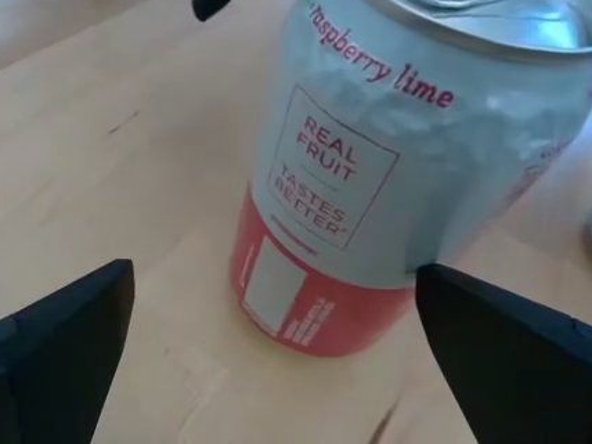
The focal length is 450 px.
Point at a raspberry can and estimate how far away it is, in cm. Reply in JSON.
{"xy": [408, 154], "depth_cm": 8.2}
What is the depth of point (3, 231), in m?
0.173
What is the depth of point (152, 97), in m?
0.234
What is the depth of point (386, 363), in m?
0.162
